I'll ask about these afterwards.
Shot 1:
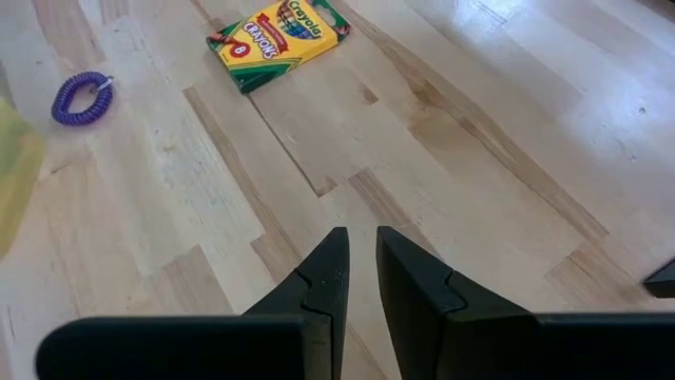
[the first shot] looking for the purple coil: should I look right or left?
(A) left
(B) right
(A)

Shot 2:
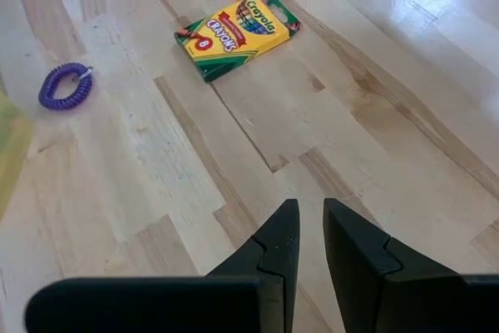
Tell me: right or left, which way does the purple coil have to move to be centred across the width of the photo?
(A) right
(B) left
(A)

